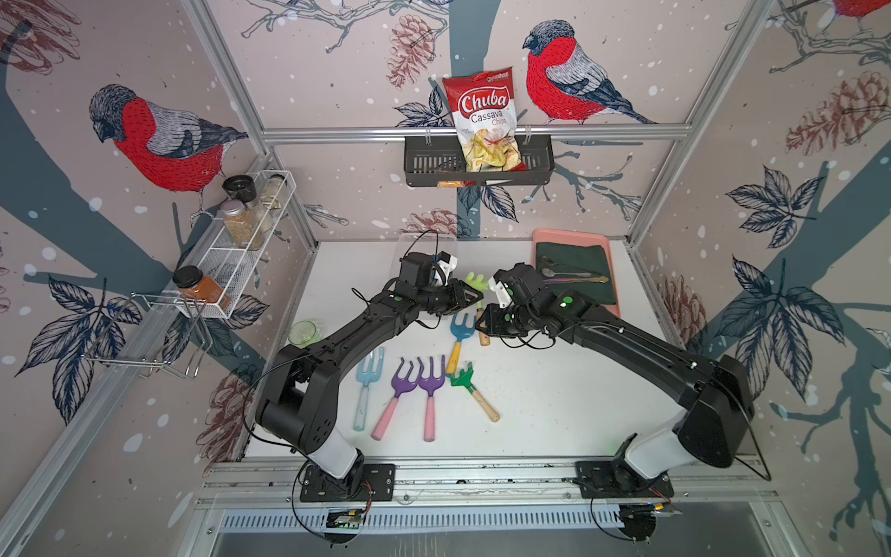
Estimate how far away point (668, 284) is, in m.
1.085
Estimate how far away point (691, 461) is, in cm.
50.9
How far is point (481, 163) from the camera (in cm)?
88.5
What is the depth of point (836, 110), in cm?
60.1
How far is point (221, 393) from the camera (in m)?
0.813
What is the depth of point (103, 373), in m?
0.541
